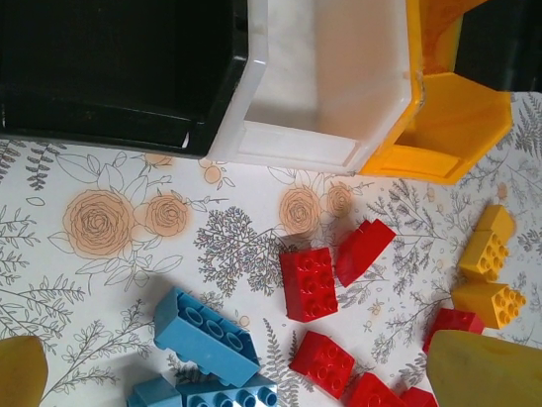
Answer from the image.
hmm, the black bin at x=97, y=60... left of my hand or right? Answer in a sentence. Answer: To line up with the black bin at x=97, y=60, the gripper must shift left.
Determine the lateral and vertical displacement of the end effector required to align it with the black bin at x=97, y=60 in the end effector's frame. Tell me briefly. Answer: You'd move 8.0 cm to the left and 5.2 cm up.
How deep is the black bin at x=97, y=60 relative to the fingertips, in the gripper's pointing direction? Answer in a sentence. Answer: In the gripper's forward direction, the gap from the tips to the black bin at x=97, y=60 measures 17.3 cm.
